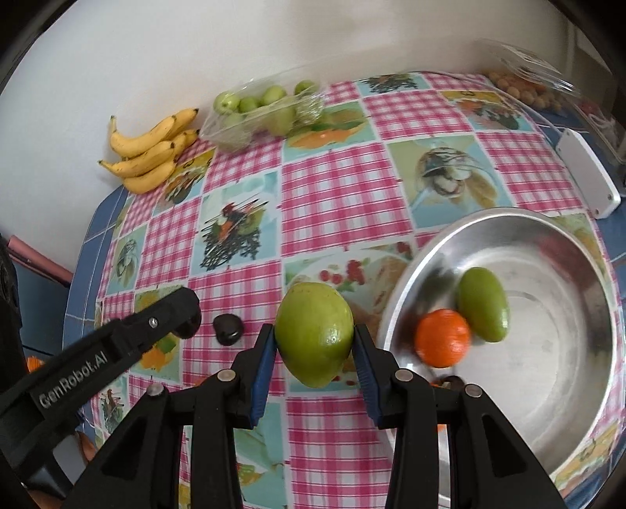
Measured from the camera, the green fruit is four inches away.
